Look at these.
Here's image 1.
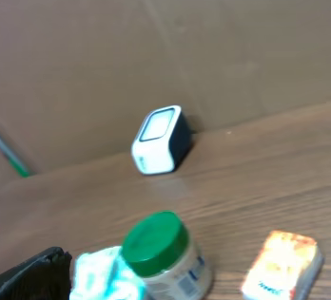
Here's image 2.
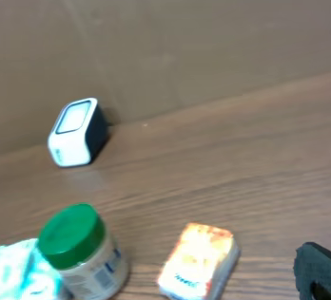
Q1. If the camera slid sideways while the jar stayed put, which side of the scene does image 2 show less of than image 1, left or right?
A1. Left.

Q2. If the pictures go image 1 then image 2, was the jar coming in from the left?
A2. No.

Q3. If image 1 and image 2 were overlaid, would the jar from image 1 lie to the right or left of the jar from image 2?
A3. Right.

